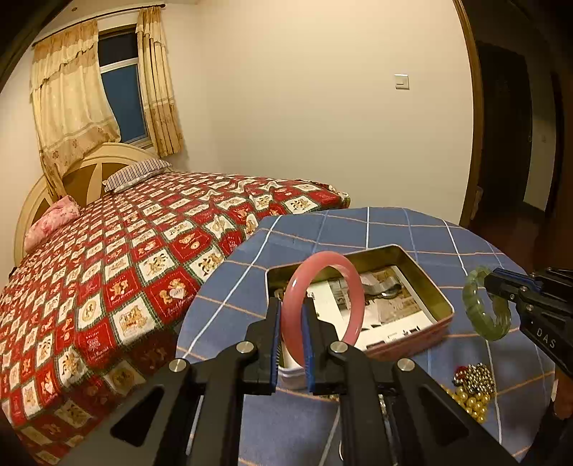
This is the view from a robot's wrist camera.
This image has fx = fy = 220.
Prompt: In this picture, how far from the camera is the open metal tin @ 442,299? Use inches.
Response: Close to 8.1 inches.

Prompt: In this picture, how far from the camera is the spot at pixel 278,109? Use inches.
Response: Close to 61.7 inches.

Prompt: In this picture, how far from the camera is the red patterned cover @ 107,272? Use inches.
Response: Close to 15.4 inches.

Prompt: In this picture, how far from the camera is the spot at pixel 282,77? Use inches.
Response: Close to 54.0 inches.

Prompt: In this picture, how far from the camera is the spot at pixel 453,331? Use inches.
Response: Close to 8.3 inches.

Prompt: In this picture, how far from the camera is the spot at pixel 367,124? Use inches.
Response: Close to 47.9 inches.

